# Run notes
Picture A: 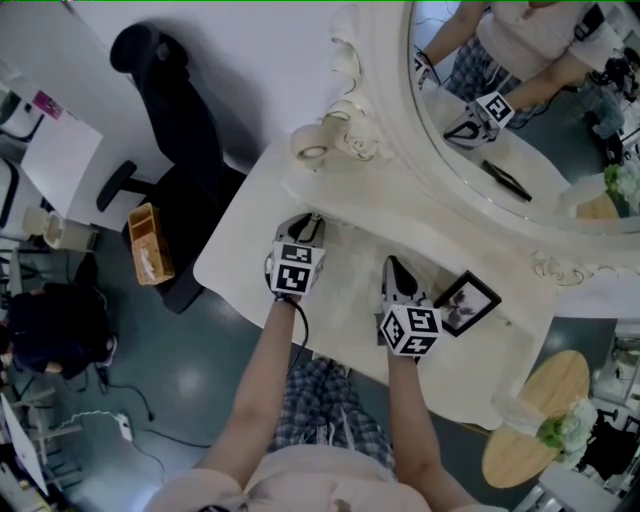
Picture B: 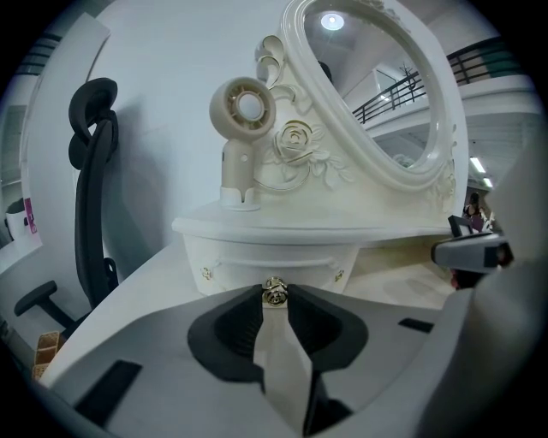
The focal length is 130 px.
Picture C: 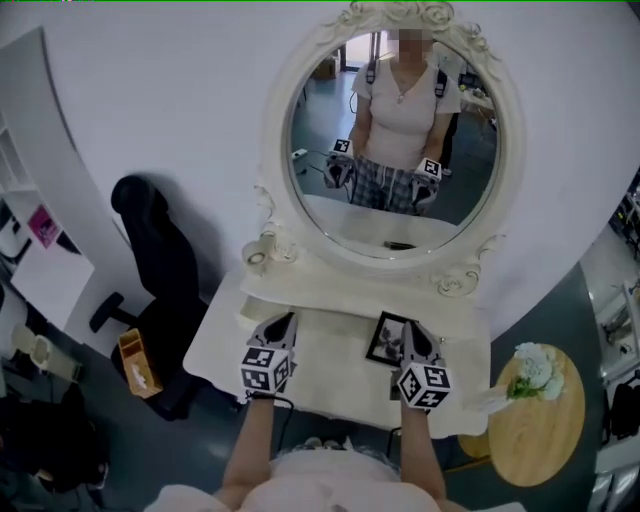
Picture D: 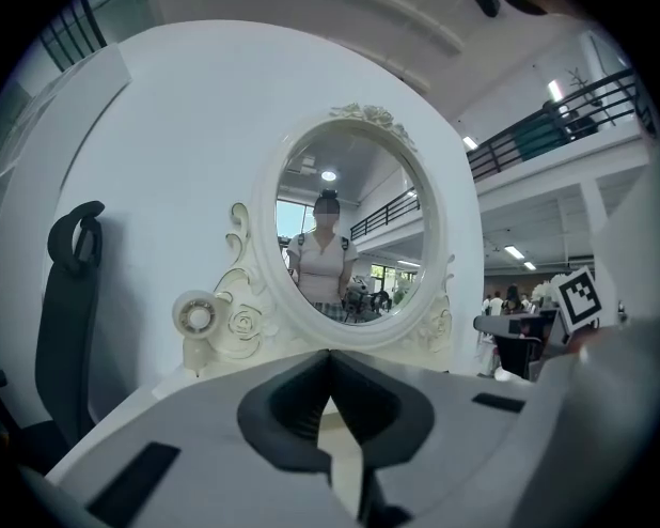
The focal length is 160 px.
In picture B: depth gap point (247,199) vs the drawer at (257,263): 4.1 cm.
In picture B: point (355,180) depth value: 21.3 cm.
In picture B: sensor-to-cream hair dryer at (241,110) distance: 10.7 cm.
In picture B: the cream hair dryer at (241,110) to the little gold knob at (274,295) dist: 18.5 cm.
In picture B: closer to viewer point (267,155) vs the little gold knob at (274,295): The little gold knob at (274,295).
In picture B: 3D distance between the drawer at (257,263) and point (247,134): 13.2 cm.
